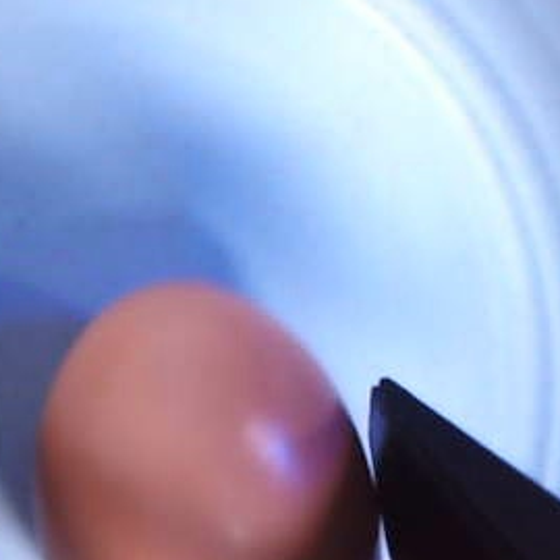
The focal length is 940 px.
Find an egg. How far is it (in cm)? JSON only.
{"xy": [212, 523], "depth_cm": 10.6}
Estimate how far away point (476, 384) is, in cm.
17.6
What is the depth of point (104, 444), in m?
0.11
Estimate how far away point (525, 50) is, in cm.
16.8
